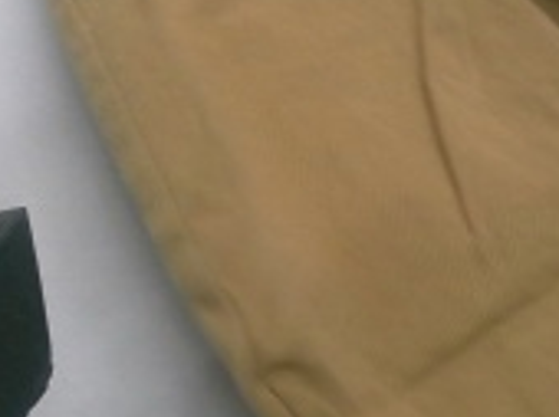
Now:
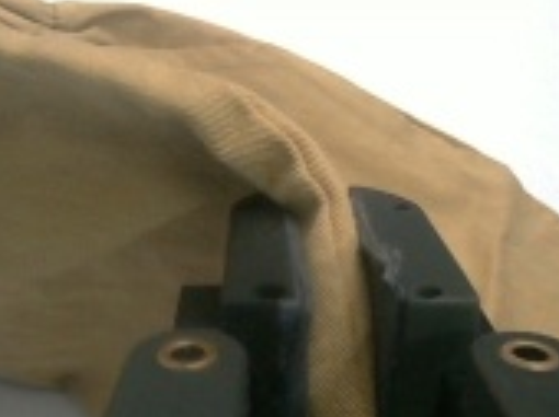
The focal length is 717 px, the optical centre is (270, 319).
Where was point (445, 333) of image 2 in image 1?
on the gripper
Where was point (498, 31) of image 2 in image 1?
out of view
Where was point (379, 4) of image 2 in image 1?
out of view
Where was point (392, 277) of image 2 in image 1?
on the gripper
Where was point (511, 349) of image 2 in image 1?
on the gripper
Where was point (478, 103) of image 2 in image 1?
out of view
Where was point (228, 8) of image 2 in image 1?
out of view
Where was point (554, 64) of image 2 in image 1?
out of view
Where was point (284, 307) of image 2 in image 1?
on the gripper
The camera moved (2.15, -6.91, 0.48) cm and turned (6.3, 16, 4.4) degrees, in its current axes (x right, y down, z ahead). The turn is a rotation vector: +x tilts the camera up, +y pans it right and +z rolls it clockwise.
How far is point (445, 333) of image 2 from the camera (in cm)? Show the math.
Match in image 1: it moves with the camera, so can't triangulate
Depth by eye ≈ 8.8 cm
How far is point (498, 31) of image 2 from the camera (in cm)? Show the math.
Match in image 1: out of view, so can't triangulate
Depth by eye ≈ 38.6 cm
